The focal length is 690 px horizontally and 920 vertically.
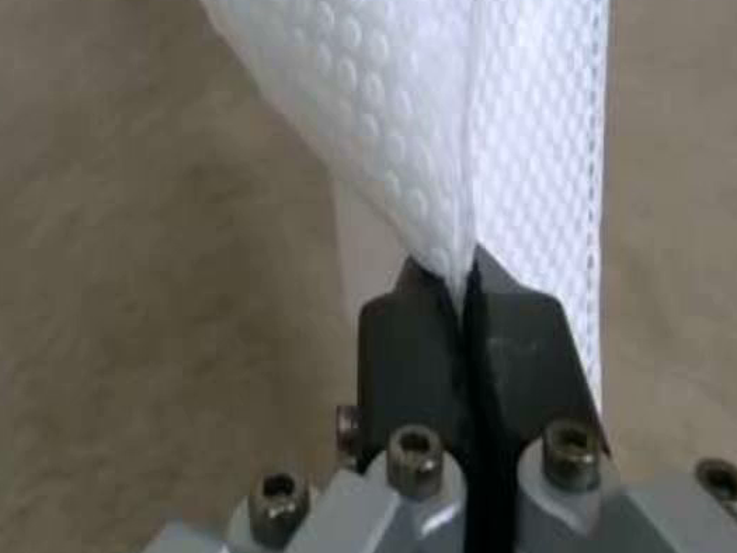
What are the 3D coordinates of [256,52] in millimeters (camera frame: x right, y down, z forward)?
(-20, -30, 124)

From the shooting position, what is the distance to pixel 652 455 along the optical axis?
8.54 inches

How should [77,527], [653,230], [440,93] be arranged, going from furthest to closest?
[653,230]
[77,527]
[440,93]

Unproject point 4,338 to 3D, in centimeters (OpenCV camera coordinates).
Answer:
(-9.4, 1.2, 17.9)

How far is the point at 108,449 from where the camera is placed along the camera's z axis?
7.11 inches

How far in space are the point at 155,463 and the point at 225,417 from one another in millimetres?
20

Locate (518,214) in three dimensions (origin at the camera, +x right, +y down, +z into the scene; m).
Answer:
(0.031, -0.010, 0.141)

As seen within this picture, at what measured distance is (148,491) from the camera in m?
0.181

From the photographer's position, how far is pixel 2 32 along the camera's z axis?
19.1 centimetres

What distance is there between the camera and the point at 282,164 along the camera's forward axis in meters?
0.205

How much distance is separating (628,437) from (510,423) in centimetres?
13.6

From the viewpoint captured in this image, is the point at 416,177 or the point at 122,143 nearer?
the point at 416,177

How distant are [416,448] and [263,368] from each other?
10.8 cm

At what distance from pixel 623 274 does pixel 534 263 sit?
0.094 m

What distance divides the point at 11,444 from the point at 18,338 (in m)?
0.020

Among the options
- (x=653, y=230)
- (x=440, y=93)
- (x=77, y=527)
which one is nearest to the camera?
(x=440, y=93)

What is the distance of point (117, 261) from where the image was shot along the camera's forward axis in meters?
0.188

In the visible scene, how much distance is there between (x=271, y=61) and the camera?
4.84 inches

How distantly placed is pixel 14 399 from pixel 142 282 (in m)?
0.039

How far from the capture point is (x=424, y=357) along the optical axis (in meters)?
0.109

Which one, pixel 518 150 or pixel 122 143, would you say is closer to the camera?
pixel 518 150

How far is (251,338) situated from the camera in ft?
0.642

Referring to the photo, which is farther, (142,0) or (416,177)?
(142,0)
